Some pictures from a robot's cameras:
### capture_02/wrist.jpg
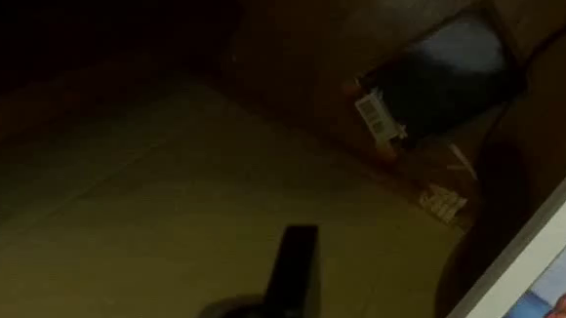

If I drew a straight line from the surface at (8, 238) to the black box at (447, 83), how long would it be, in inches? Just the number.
19.1

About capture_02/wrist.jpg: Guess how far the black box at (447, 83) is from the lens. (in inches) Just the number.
31.6

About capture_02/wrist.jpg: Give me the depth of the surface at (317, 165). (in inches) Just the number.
32.8

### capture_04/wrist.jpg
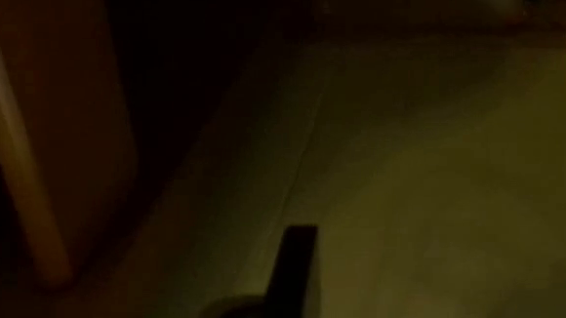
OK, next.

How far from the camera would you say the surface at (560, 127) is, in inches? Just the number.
25.4

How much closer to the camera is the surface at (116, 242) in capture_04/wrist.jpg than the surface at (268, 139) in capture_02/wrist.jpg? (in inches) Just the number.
16.9

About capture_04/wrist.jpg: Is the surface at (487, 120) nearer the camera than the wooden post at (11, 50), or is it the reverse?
wooden post at (11, 50)

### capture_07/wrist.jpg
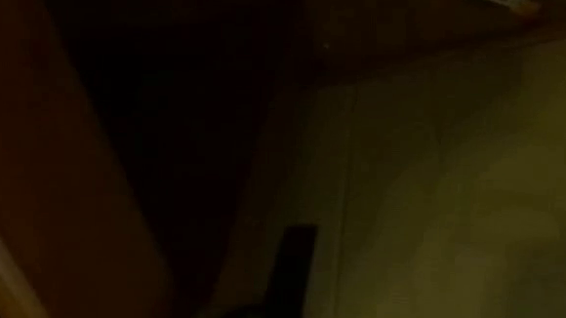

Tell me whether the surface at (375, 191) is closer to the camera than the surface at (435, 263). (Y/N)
N

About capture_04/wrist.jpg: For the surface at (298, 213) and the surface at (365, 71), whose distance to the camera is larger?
surface at (365, 71)

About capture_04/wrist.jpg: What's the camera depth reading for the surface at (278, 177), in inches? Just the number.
24.4

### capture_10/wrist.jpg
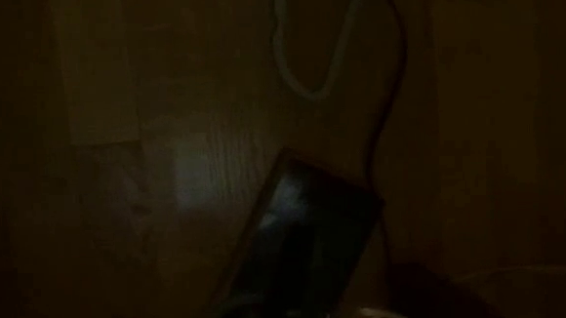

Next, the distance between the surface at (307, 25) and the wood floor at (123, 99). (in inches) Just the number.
7.1

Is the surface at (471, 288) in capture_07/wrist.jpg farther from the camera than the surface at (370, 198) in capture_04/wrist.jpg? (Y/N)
N

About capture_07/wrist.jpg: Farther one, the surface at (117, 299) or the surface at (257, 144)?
surface at (257, 144)

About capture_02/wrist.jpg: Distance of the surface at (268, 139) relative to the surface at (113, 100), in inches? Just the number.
6.9

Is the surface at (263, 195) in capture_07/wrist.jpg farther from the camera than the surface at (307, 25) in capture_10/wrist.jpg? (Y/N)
N

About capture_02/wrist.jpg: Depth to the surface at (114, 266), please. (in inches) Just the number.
21.6

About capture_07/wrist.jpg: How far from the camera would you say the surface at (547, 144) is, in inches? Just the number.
22.9

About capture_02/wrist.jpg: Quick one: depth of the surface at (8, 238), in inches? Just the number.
20.9

